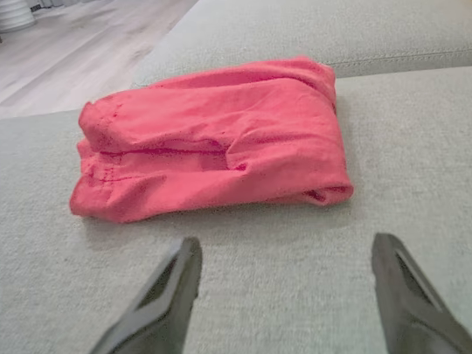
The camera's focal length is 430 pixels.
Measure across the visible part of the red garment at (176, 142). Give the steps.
Real span ≈ 16.2 cm
Edge pixels: (78, 151), (339, 129)
Apparent span = √((339 - 78)² + (151 - 129)²) = 262 px
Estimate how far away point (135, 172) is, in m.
0.234
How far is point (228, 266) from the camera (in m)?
0.204
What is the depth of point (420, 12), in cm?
61.1
